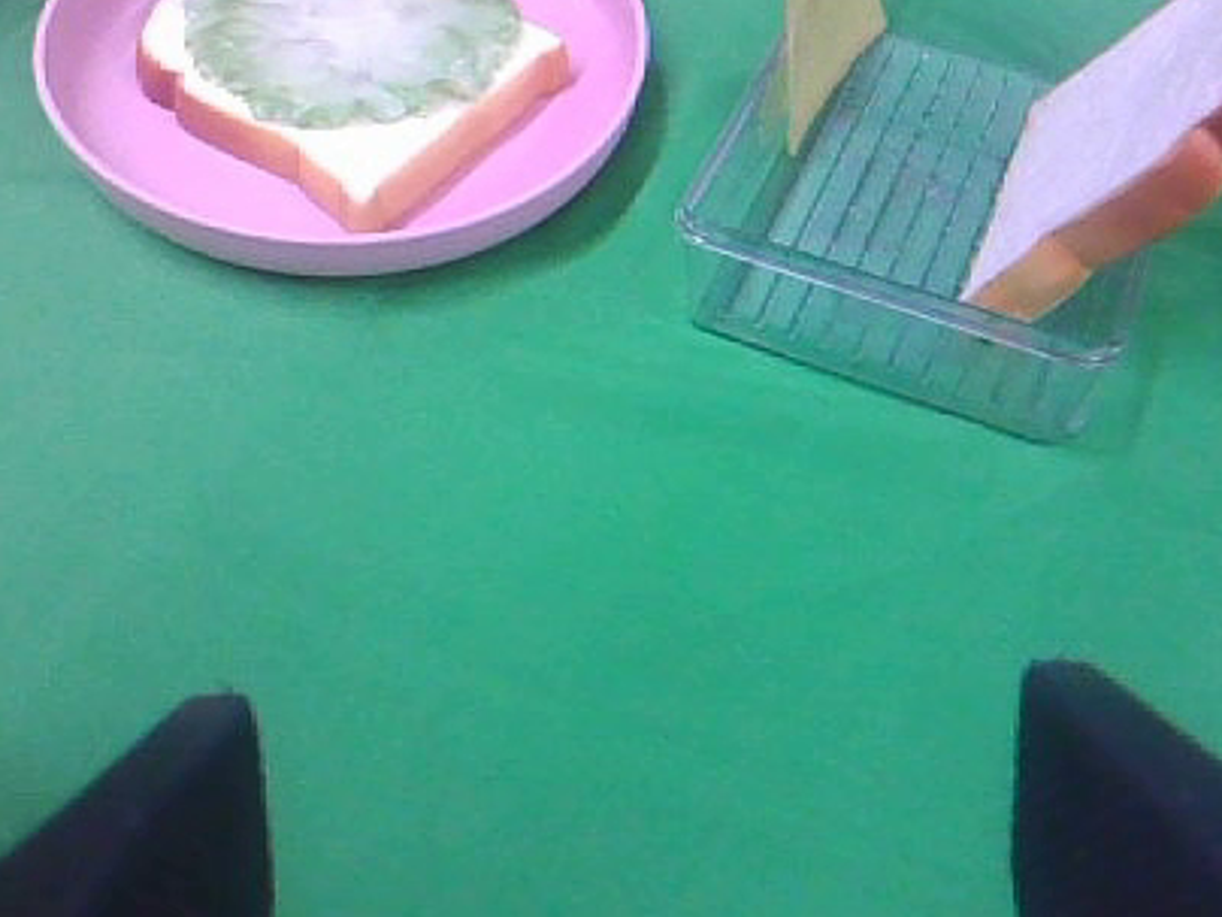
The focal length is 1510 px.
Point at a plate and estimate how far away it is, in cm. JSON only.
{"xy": [186, 189], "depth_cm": 49.7}
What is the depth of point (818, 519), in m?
0.430
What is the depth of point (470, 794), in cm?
37.3
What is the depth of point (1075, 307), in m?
0.466
